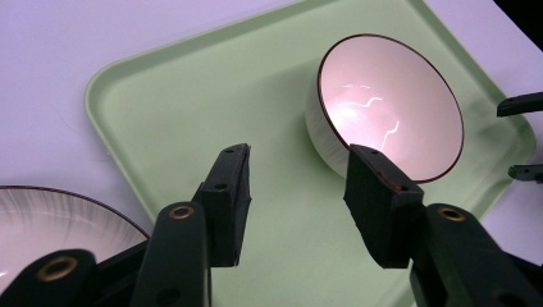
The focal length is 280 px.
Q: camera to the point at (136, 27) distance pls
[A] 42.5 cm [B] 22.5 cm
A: [B] 22.5 cm
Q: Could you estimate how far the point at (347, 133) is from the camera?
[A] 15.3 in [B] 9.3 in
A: [B] 9.3 in
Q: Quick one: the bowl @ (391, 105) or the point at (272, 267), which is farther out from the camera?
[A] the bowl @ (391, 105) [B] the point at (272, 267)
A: [A] the bowl @ (391, 105)
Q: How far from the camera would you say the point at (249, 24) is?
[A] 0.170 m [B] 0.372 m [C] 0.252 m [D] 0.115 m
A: [C] 0.252 m
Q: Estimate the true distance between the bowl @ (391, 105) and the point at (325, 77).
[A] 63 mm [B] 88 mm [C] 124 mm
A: [A] 63 mm
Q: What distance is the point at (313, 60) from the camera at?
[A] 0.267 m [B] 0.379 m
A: [A] 0.267 m
